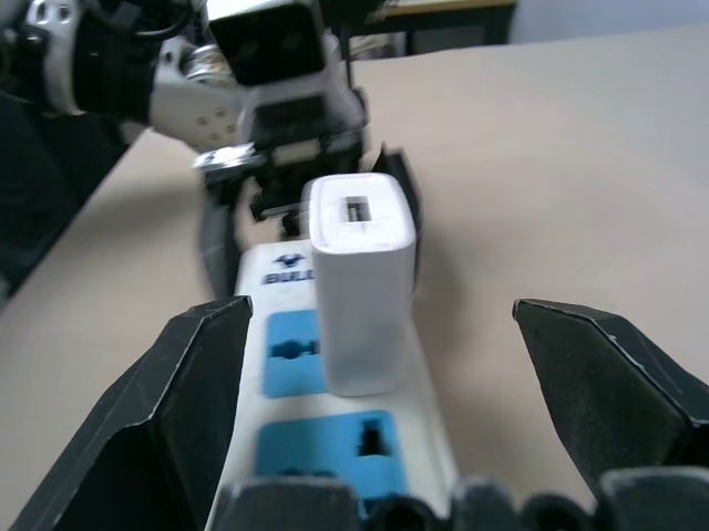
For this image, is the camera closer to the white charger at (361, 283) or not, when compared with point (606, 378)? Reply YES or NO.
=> NO
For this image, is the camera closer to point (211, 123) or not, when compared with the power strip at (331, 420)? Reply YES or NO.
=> NO
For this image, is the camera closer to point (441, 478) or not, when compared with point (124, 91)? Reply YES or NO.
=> YES
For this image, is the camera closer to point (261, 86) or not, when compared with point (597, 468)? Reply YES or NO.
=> NO
